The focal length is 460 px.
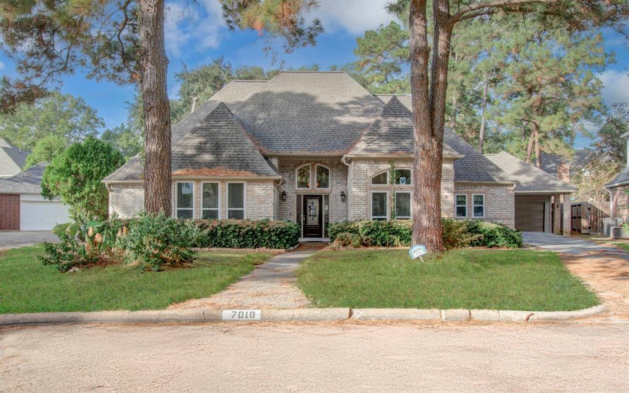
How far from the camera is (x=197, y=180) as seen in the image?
1794cm

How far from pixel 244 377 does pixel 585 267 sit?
1009 cm

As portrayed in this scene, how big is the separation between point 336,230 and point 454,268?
7.21 metres

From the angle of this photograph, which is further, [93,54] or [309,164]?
[309,164]

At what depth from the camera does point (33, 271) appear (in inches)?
388

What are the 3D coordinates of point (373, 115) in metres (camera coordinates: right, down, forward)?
(2.79, -3.85, 21.86)

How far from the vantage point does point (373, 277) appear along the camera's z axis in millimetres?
8641

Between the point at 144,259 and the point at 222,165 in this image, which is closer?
the point at 144,259

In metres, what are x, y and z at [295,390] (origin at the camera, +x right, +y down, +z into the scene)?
(-0.15, 1.58, 3.72)

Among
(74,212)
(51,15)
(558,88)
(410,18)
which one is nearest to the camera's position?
(410,18)

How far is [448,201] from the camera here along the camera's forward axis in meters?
18.2

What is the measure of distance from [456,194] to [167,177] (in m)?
14.7

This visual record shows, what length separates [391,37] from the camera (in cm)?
4006

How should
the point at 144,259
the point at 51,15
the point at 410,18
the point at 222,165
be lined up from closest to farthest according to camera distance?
1. the point at 144,259
2. the point at 410,18
3. the point at 51,15
4. the point at 222,165

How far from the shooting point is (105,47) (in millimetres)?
15711

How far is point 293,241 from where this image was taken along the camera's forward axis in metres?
16.6

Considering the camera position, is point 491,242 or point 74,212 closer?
point 491,242

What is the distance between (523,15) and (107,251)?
1210 cm

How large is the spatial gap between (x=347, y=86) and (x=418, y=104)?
13.0 m

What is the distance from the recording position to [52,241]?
2216 cm

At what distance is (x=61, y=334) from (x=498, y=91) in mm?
36112

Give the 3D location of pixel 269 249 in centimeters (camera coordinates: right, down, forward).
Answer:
(-151, 178, 1551)

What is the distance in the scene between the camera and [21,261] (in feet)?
38.4
